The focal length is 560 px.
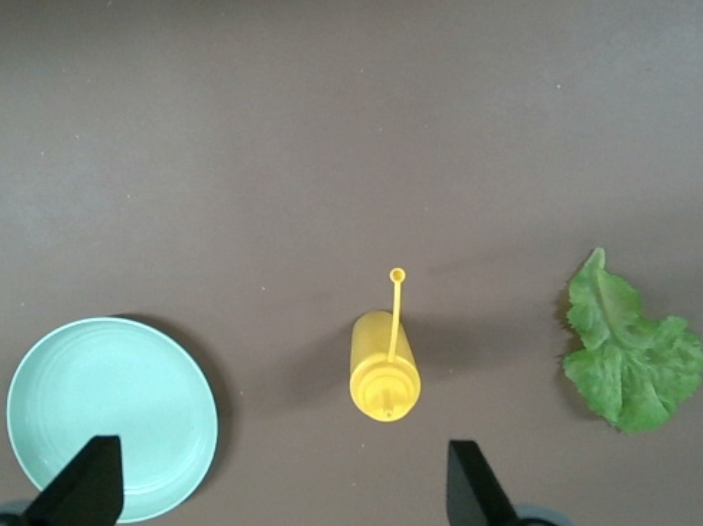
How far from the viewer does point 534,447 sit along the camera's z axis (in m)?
0.534

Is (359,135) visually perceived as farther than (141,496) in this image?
No

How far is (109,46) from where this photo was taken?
0.486 meters

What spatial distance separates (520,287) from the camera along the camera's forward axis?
0.514 metres

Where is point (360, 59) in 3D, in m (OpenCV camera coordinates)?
(0.008, -0.180, 0.487)

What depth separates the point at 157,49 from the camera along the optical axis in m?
0.486

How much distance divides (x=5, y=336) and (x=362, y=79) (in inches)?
16.45

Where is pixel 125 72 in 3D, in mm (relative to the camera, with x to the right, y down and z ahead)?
(-205, -173, 489)

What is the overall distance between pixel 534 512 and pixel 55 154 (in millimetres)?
566

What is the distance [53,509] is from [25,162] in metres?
0.480

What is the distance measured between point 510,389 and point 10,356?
479mm

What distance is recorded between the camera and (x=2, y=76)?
0.489 metres

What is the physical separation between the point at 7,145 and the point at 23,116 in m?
0.031

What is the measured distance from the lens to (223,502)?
0.542m

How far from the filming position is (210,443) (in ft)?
1.677

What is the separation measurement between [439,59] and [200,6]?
0.715 feet

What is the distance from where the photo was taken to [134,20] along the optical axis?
48.3 centimetres

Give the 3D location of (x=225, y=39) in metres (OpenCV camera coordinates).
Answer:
(-0.112, -0.200, 0.485)

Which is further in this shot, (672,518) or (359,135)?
(672,518)

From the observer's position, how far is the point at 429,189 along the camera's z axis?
50.2 centimetres
